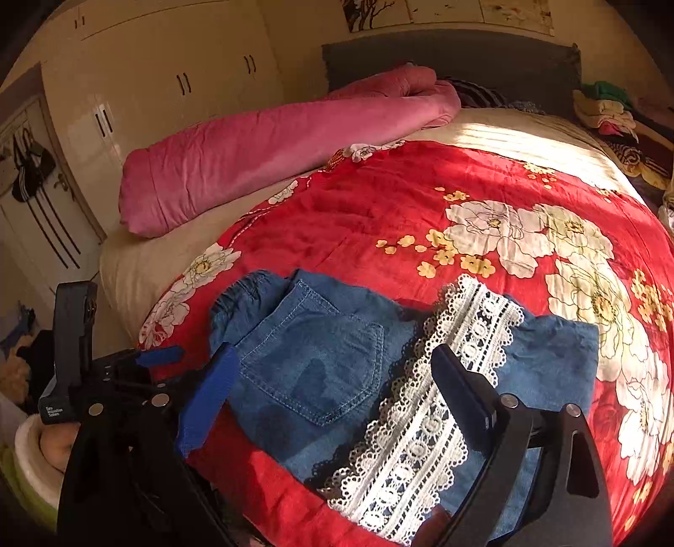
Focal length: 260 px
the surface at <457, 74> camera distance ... 1233mm
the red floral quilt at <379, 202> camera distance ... 387mm
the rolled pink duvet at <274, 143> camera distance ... 571mm
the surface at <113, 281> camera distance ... 487mm
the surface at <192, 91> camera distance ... 1583mm
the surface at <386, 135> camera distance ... 676mm
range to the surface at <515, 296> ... 222mm
